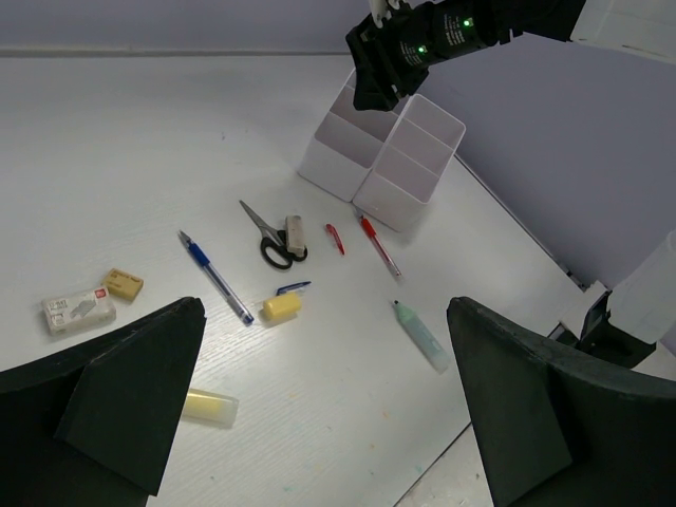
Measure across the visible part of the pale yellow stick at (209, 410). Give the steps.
Actual size ≈ 2.8 cm
Opposite edges: (206, 425), (214, 393)
Size in the image = √((214 − 206)² + (425 − 393)²) = 33 px
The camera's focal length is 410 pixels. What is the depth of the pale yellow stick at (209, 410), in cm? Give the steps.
Depth = focal length × actual size / size in the image = 410 × 2.8 / 33 = 34.8 cm
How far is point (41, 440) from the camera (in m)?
0.070
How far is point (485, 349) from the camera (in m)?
0.115
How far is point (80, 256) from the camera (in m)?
0.408
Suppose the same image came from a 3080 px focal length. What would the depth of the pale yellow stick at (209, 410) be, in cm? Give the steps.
Depth = focal length × actual size / size in the image = 3080 × 2.8 / 33 = 261.3 cm
